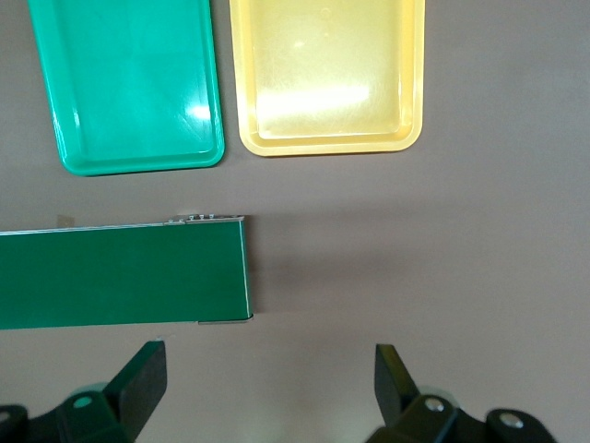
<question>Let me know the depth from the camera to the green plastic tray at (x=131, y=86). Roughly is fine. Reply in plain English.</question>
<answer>Depth: 54 centimetres.</answer>
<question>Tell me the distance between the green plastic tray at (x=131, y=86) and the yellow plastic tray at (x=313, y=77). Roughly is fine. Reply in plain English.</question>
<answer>~28 centimetres</answer>
